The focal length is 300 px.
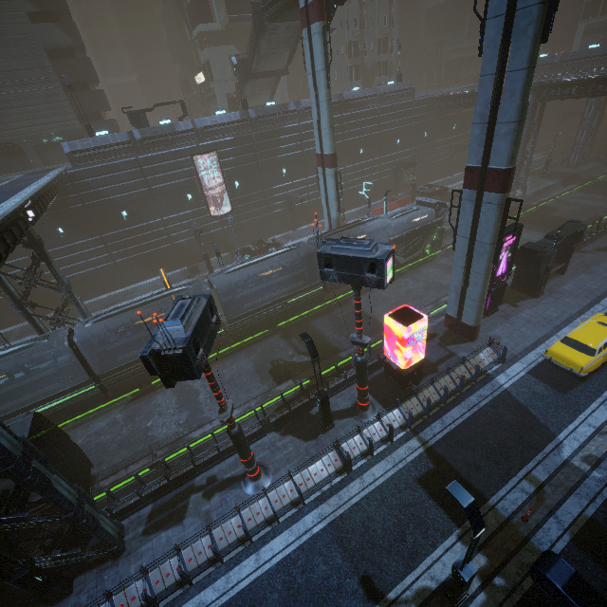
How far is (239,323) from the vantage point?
71.6 ft

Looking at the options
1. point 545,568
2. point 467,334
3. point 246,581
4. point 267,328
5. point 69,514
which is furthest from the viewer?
point 267,328

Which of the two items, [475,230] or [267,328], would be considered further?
[267,328]

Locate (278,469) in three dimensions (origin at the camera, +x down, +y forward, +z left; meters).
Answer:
(7.78, 14.19, 1.17)

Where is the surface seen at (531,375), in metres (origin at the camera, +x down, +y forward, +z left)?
(3.87, 16.41, -12.33)

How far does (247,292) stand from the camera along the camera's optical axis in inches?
838

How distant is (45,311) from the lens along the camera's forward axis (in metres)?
30.8

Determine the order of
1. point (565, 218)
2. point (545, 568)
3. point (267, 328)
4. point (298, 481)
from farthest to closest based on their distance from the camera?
1. point (565, 218)
2. point (267, 328)
3. point (298, 481)
4. point (545, 568)

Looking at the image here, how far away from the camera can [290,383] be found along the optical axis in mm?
18906

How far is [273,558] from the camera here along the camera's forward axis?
11.4 m

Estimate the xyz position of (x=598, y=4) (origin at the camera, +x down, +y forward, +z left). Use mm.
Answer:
(-51823, 52562, -51166)

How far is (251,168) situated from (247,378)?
24823mm

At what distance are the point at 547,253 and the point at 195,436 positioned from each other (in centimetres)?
2458

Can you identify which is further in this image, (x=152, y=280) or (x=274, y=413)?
(x=152, y=280)

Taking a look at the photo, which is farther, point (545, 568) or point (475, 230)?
point (475, 230)

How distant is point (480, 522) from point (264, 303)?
57.0ft

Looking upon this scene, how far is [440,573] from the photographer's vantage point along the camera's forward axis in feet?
34.2

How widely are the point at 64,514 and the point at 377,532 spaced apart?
11.1m

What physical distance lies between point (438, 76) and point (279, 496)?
8118cm

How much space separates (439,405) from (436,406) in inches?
8.8

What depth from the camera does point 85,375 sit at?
18.0 m

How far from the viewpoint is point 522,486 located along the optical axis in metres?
12.2

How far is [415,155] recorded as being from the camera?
45.5m
